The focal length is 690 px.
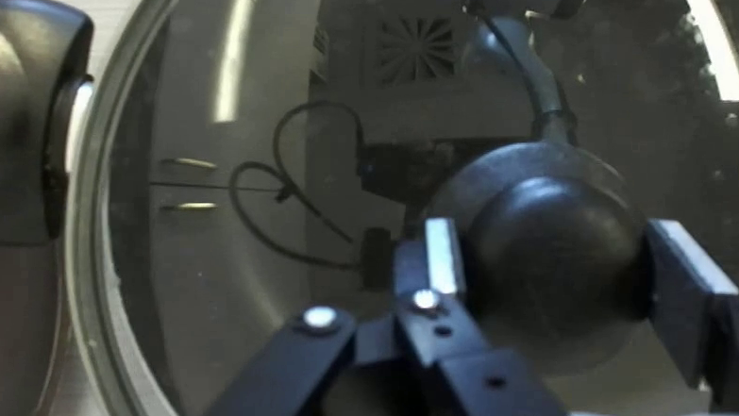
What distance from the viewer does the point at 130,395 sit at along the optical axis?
0.20m

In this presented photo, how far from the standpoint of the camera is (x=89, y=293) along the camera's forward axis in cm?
19.9

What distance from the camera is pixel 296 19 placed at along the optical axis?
0.18m

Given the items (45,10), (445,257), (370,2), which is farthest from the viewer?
(45,10)

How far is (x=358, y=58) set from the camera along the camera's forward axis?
0.19 m

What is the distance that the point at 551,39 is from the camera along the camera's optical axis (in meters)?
0.18

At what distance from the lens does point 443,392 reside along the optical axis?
0.332 feet

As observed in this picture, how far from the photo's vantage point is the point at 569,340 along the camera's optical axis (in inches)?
5.97

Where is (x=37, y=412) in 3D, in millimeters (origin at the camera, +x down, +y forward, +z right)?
(86, 305, -138)

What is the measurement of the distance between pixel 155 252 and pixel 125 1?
0.560 ft

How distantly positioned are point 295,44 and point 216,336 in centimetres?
8.5

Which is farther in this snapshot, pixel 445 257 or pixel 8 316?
pixel 8 316

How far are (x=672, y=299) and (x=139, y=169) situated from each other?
0.14 metres

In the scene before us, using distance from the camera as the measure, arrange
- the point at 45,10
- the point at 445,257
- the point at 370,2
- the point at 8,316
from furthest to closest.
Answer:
the point at 8,316 > the point at 45,10 > the point at 370,2 > the point at 445,257

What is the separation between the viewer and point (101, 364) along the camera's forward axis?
201mm

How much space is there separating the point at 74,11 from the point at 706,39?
0.643 ft

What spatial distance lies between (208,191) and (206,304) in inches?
1.27

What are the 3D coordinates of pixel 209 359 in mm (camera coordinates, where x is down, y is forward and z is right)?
(43, 203, -45)

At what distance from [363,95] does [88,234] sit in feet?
0.28

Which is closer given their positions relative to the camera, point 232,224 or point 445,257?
point 445,257

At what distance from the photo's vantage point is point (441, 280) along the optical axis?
0.14m

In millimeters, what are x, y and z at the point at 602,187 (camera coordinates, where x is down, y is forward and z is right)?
(-5, 156, 54)

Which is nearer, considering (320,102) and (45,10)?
(320,102)
